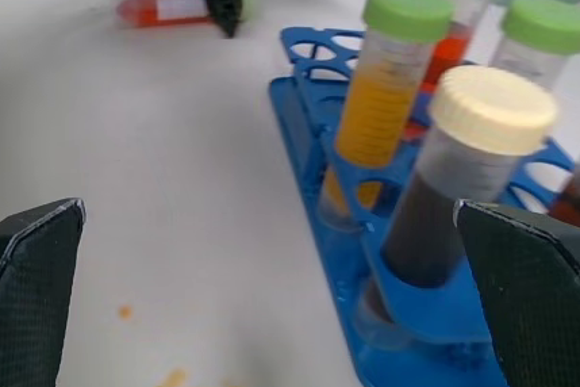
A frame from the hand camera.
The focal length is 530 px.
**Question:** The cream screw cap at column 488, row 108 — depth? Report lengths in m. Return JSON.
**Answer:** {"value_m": 0.153}

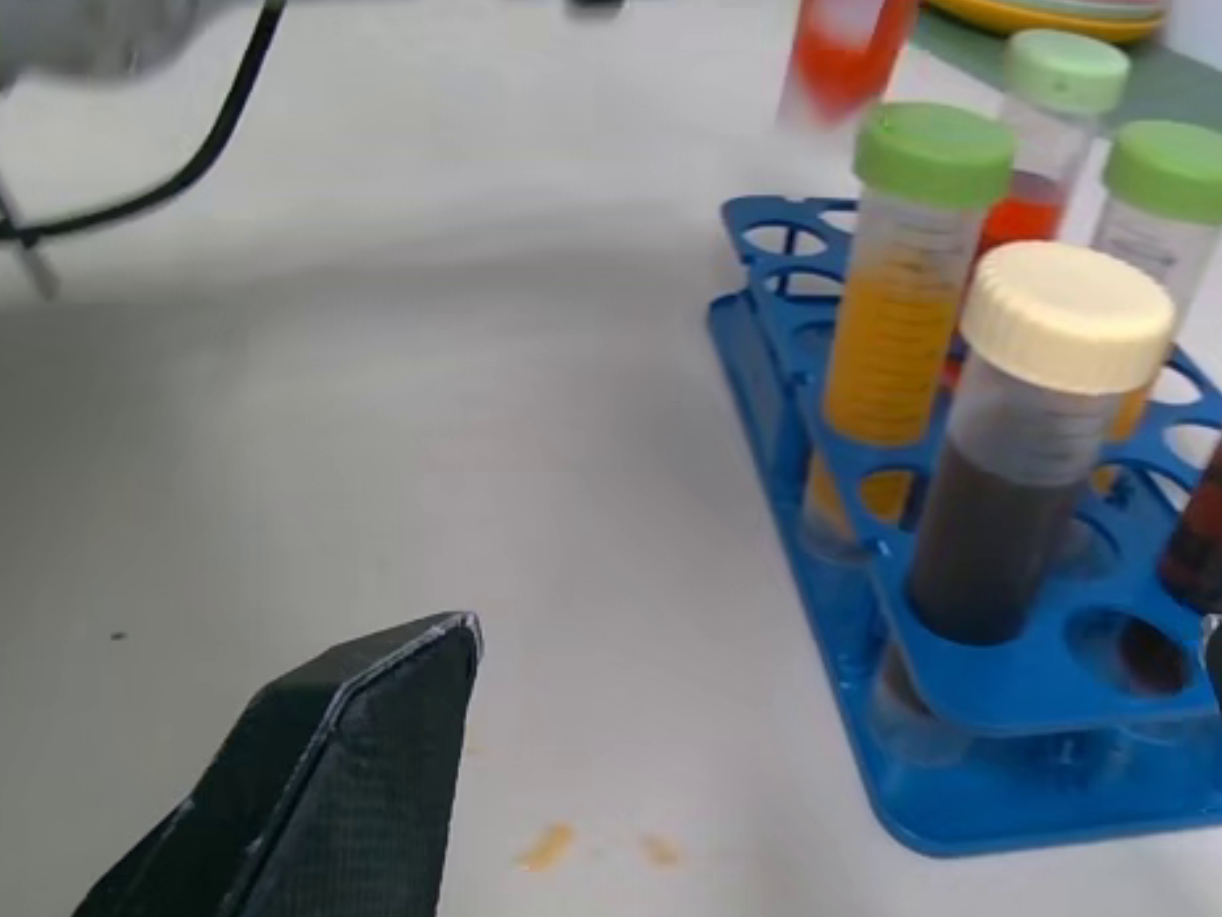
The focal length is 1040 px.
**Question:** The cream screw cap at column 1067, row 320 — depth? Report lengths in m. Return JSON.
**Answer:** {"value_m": 0.170}

